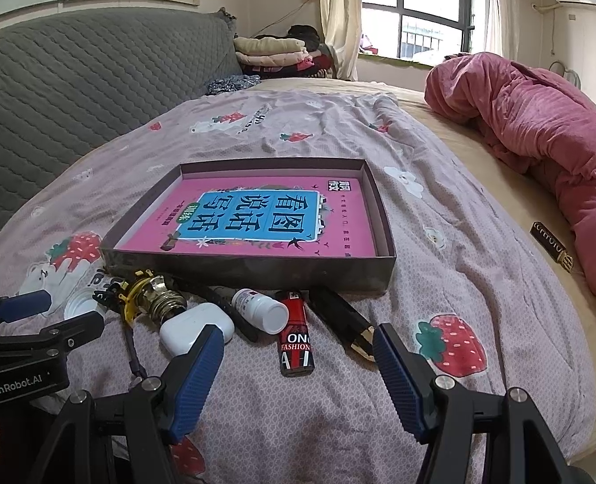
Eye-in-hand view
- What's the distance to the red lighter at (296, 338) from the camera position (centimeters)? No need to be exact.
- about 20 cm
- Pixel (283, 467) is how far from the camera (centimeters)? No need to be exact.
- about 13 cm
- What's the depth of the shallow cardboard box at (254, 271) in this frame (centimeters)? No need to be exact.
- about 23 cm
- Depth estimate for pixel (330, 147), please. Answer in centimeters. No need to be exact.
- about 53 cm
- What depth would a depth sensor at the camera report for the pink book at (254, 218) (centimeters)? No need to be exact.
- about 32 cm
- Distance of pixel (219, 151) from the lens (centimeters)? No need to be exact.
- about 52 cm
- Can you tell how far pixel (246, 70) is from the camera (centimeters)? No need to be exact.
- about 169 cm
